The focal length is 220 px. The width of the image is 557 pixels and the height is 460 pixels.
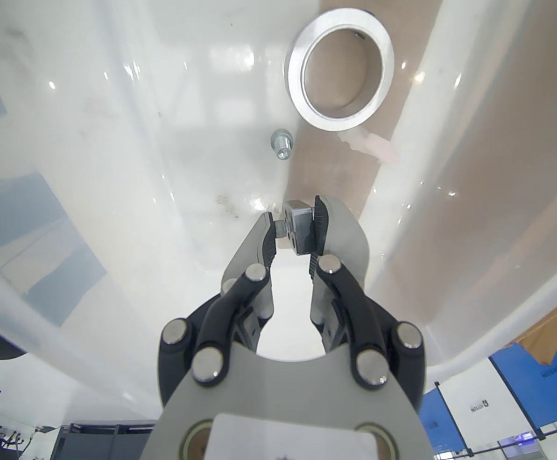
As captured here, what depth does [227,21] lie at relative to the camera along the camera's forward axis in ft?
0.287

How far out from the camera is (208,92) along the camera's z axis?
10.6 centimetres

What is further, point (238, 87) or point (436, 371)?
point (436, 371)

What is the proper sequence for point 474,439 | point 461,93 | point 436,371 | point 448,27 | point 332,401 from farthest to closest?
point 474,439 → point 436,371 → point 461,93 → point 448,27 → point 332,401

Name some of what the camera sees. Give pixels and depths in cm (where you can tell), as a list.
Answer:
- clear plastic tray (490,174)
- large metal ring (339,66)
- small grey square nut (298,231): 12.2 cm
- small bolt (281,144): 12.3 cm

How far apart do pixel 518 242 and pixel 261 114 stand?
146mm

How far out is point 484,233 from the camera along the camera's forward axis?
121 millimetres

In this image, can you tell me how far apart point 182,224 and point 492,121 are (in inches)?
8.00

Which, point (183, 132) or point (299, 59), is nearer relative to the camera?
point (299, 59)

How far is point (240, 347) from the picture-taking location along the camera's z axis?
0.067 metres

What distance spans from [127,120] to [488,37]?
0.630 ft

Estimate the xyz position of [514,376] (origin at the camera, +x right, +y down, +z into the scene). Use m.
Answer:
(2.709, 1.696, 2.369)

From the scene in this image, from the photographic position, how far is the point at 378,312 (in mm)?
80

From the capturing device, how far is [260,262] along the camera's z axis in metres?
0.099

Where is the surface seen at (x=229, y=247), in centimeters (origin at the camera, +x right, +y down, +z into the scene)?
(-3.7, 1.4, 18.1)

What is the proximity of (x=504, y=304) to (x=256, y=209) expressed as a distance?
151 mm

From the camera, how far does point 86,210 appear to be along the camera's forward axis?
0.141 meters

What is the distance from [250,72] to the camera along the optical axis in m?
0.102
